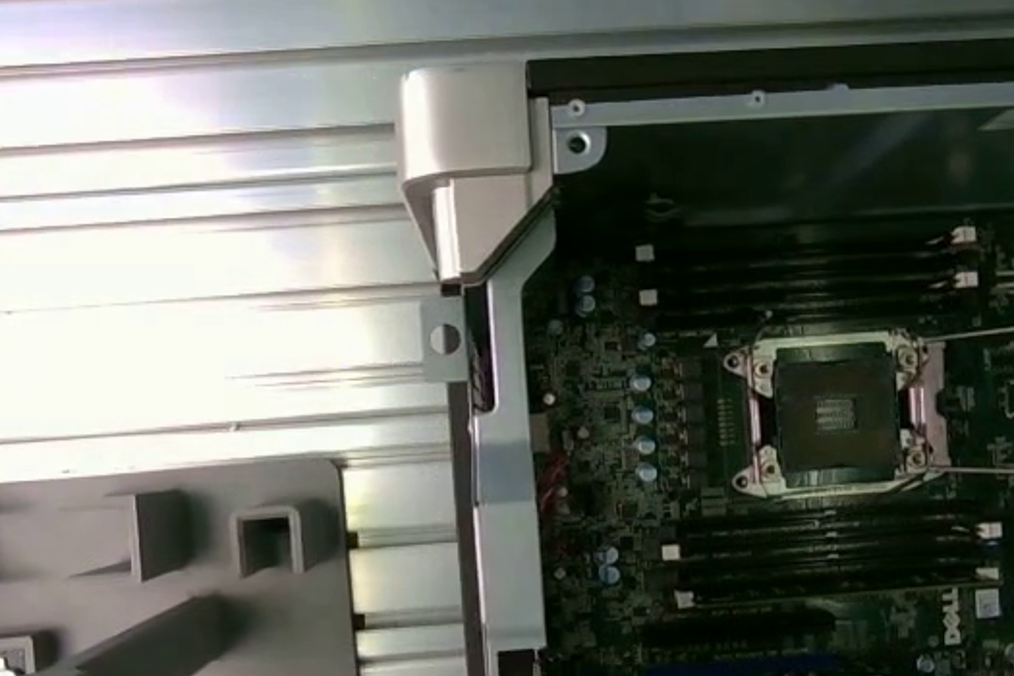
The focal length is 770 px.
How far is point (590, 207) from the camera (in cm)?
31.5
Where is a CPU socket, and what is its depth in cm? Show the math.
Pixel: (845, 418)
Endpoints: (748, 419), (933, 408)
Size in the image = √((933 - 748)² + (419 - 408)²) = 185 px
Actual size ≈ 8.6 cm
Depth = focal length × actual size / size in the image = 770 × 8.6 / 185 = 35.8 cm
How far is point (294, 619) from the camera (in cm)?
36.6
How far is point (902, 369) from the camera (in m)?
0.357
